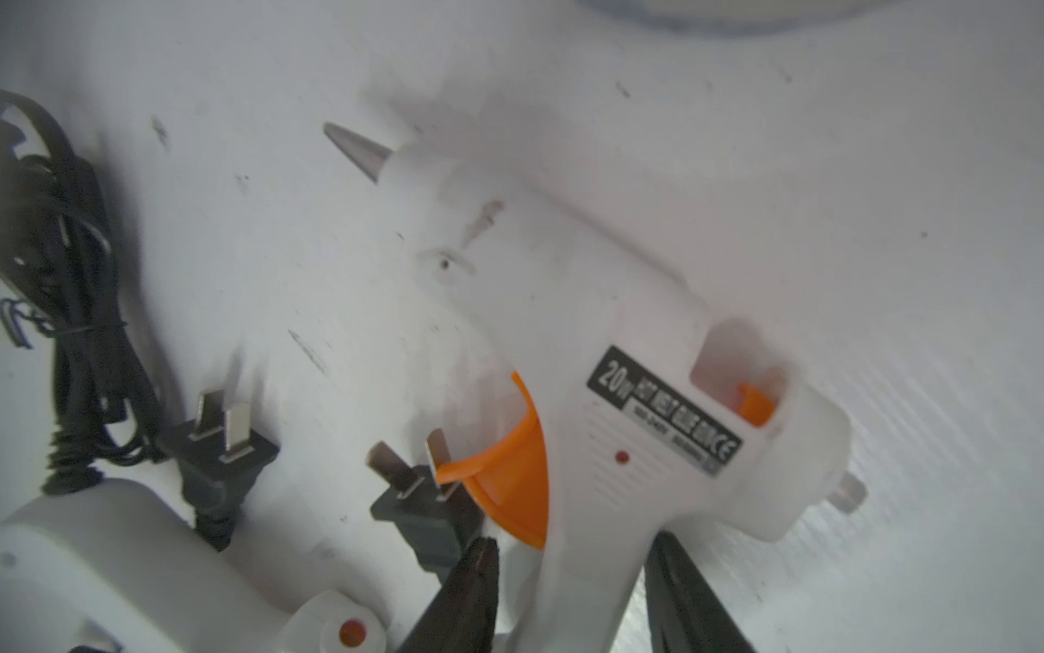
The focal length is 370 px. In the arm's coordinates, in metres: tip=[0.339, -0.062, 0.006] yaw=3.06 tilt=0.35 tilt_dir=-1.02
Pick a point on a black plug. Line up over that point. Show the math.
Black plug: at (420, 509)
Spot straight below the gripper: (550, 530)
Error right in the picture ≈ -0.032 m
Error up in the picture ≈ 0.007 m
Picture right, in the arm's axes = (cos(yaw), sin(yaw)) = (cos(3.06), sin(3.06)) = (-0.997, 0.082)
Picture up, in the arm's axes = (-sin(yaw), cos(yaw)) = (-0.082, -0.997)
Move = error right × picture right + error up × picture up = -0.032 × (-0.997, 0.082) + 0.007 × (-0.082, -0.997) = (0.031, -0.010) m
Goal = tip + move = (0.339, -0.062) + (0.031, -0.010) = (0.370, -0.072) m
Distance to move = √(0.031² + (-0.010)²) = 0.033 m
Already lined up (within 0.02 m)? 0.033 ≥ 0.02, so no
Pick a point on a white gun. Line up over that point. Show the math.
White gun: at (593, 350)
Spot straight below the gripper: (550, 530)
Error right in the picture ≈ 0.011 m
Error up in the picture ≈ 0.052 m
Picture right, in the arm's axes = (cos(yaw), sin(yaw)) = (cos(3.06), sin(3.06)) = (-0.997, 0.082)
Picture up, in the arm's axes = (-sin(yaw), cos(yaw)) = (-0.082, -0.997)
Move = error right × picture right + error up × picture up = 0.011 × (-0.997, 0.082) + 0.052 × (-0.082, -0.997) = (-0.015, -0.051) m
Goal = tip + move = (0.339, -0.062) + (-0.015, -0.051) = (0.324, -0.113) m
Distance to move = √((-0.015)² + (-0.051)²) = 0.053 m
Already lined up (within 0.02 m)? 0.053 ≥ 0.02, so no
